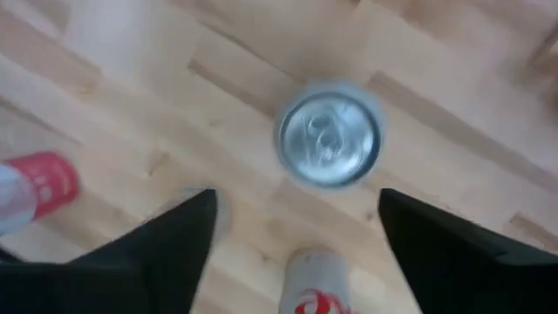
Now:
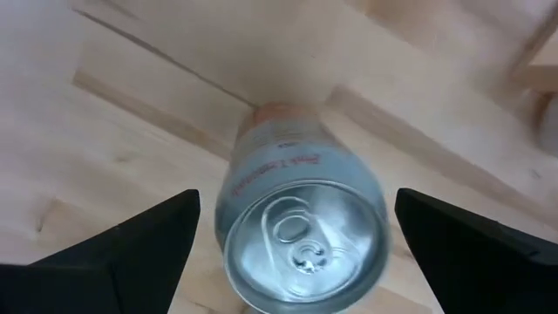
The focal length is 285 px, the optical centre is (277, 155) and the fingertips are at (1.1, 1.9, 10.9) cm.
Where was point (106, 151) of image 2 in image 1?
[203, 117]
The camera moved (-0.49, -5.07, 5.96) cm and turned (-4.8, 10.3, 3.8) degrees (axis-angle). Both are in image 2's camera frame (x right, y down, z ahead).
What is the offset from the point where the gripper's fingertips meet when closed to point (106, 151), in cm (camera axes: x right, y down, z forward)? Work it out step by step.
In image 1: (203, 117)
Lens distortion: small
Corrected for the turn = (203, 117) rotated by (4.8, -10.3, -3.8) degrees = (140, 96)
Parallax in y = 96 − 151 = -55 px
Pixels from centre = 96 − 155 = -59 px
Depth = (focal length × move down − pixels from centre × move ahead) ÷ parallax = (285 × (-5.07) − (-59) × 5.96) ÷ (-55) = (-1444.95 − (-351.64)) ÷ (-55) = -1093.31 ÷ (-55) = 19.9 cm
Right of the camera = (x − centre x) × depth ÷ focal length = (106 − 277) × 19.9 ÷ 285 = -11.9 cm
Down from the camera = (y − centre y) × depth ÷ focal length = (151 − 155) × 19.9 ÷ 285 = -0.3 cm
From the fingertips = (right, down, depth) − fingertips = (-11.9, -0.3, 19.9) − (1.1, 1.9, 10.9) = (-13.0, -2.2, 9.0) cm
Is that point where the fingertips would close? no
